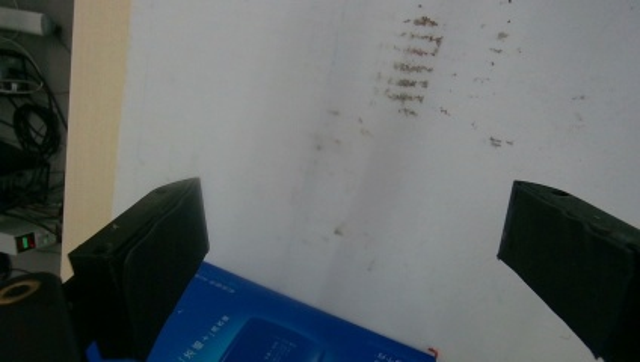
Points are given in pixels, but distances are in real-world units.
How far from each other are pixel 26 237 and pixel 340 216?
1.44 metres

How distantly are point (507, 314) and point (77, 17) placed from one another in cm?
50.1

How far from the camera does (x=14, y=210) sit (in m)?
1.23

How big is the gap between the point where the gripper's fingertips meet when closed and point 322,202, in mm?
174

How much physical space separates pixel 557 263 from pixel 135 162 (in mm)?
361

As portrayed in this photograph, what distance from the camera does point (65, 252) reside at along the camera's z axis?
41.4 centimetres

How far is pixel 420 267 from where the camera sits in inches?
10.78

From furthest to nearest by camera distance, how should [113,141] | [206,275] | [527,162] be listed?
1. [113,141]
2. [206,275]
3. [527,162]

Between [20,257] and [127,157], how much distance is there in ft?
5.06

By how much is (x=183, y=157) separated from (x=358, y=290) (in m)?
0.21

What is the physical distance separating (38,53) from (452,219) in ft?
5.16

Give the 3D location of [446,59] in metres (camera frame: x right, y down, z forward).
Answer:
(0.093, -0.090, 0.241)

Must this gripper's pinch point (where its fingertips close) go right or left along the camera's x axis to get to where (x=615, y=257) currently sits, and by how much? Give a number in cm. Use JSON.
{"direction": "right", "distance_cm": 4.3}

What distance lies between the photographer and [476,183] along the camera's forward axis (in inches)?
9.87

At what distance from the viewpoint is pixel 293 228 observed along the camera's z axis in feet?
0.98

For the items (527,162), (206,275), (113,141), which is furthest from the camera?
(113,141)

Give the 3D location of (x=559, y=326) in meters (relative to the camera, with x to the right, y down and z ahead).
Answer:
(0.186, 0.113, 0.253)

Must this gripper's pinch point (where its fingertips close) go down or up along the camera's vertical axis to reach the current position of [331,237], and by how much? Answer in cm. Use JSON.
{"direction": "down", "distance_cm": 4.2}

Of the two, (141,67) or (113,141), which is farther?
(113,141)

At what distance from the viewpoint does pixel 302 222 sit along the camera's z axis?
29.5 centimetres

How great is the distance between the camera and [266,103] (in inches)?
11.21

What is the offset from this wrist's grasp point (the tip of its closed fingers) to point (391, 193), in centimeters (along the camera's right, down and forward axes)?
(4.9, 0.3, 15.6)

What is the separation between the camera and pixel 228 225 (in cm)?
31.7

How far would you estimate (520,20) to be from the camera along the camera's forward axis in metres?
0.23

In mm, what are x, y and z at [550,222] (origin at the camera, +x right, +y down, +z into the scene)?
(51, 9, 73)

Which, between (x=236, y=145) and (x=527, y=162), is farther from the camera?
(x=236, y=145)
